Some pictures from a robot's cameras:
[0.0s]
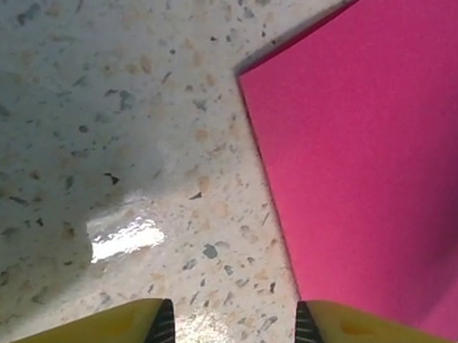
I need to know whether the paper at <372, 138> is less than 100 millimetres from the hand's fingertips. yes
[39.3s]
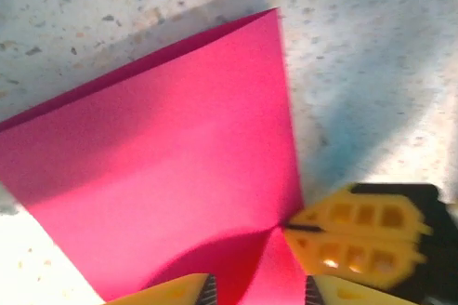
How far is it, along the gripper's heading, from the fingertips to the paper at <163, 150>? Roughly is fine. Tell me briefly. That'd be 40 millimetres.
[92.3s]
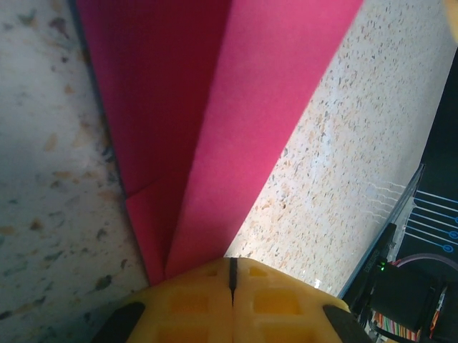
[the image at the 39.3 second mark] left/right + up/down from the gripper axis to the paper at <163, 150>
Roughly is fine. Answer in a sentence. 32 millimetres to the left and 21 millimetres up should do it.
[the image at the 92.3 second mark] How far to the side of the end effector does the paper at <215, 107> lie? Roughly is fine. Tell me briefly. My estimate is 3 millimetres to the left.
